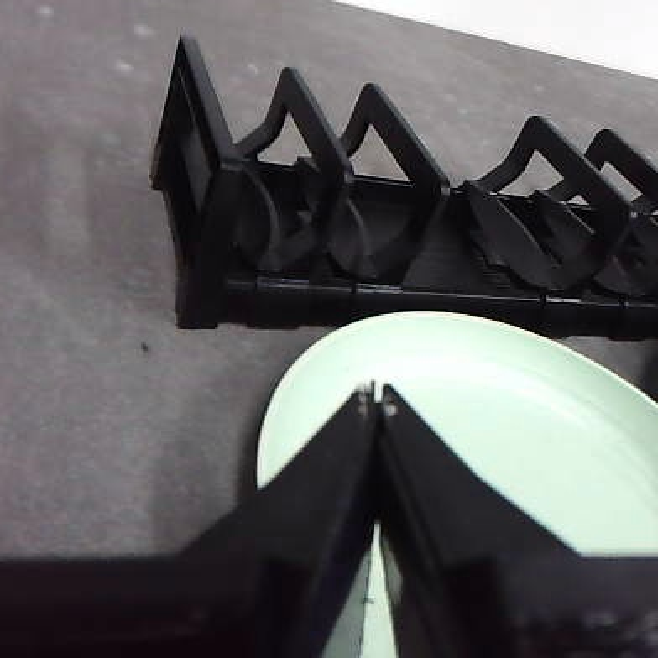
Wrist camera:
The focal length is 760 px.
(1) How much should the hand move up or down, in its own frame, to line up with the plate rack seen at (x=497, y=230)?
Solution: down by 66 millimetres
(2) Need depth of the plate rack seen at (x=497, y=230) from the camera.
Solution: 433 millimetres
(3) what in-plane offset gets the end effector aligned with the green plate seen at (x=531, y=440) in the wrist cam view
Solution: right by 66 millimetres, down by 115 millimetres
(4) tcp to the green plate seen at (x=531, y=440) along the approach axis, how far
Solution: 161 millimetres
